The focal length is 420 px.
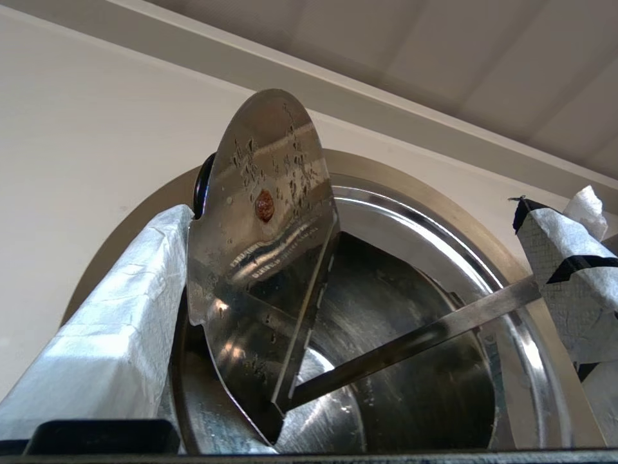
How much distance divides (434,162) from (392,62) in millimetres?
84

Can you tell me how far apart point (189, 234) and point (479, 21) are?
25.2 cm

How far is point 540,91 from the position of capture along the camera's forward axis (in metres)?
0.309

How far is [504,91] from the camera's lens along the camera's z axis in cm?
31.0

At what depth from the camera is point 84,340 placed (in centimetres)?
7.5

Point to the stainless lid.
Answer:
(259, 258)

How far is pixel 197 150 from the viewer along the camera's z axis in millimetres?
256

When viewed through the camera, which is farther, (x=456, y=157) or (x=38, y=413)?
(x=456, y=157)

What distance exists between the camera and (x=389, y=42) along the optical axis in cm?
28.3

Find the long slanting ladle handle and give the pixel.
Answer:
[427,336]

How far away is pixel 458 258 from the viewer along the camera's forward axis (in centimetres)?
27.4

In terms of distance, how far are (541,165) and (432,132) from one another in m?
0.106

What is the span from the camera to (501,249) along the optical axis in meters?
0.290

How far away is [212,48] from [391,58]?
0.406 feet

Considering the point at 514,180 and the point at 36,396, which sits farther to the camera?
the point at 514,180

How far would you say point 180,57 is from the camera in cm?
27.1

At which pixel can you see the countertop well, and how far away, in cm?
(427, 194), 29.4 cm

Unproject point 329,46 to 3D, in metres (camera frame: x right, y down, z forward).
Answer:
(0.015, -0.129, 0.288)

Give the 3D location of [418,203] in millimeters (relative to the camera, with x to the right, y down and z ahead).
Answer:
(75, -19, 283)
